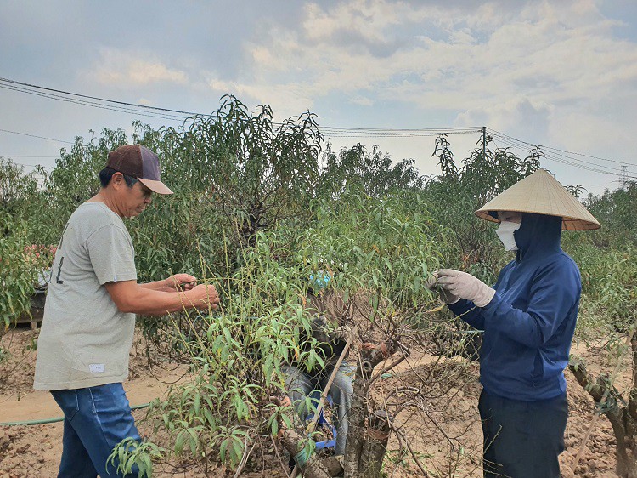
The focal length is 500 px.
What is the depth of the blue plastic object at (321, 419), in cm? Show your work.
Edge pixels: (316, 391), (323, 450)
Physical span ≈ 35.4 cm
Span in pixels = √((323 - 316)² + (450 - 391)²) = 59 px
Distance = focal length · physical span / span in pixels = 500 · 35.4 / 59 = 300.0 cm
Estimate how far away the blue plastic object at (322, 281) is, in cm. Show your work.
Edge pixels: (309, 279), (331, 279)
Physical span ≈ 10.2 cm
Span in pixels = 331 - 309 = 22 px
Distance = focal length · physical span / span in pixels = 500 · 10.2 / 22 = 231.8 cm
